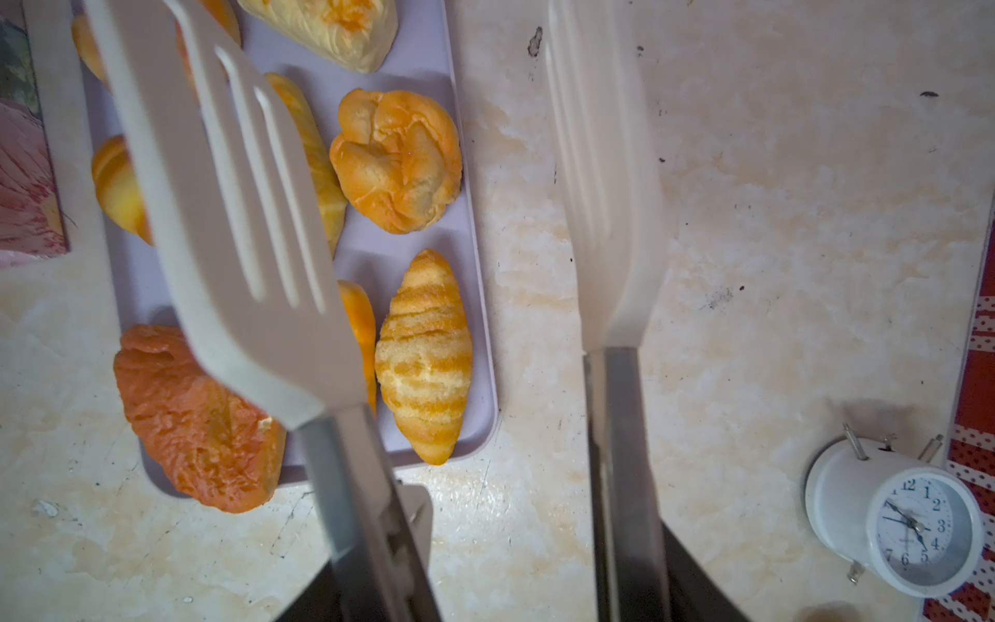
Query: Which is the more distant of the croissant seen at x=423, y=346 and the lilac tray?
Result: The lilac tray.
Query: Let me know the length of the croissant seen at x=423, y=346.
Result: 0.135 meters.
Query: dist the small white clock seen at x=893, y=512 to the croissant seen at x=423, y=346?
Result: 0.329 meters.
Query: Is the croissant seen at x=423, y=346 more than 0.051 meters wide, edge to edge? Write 1 for yes and 0 for no.
Result: 1
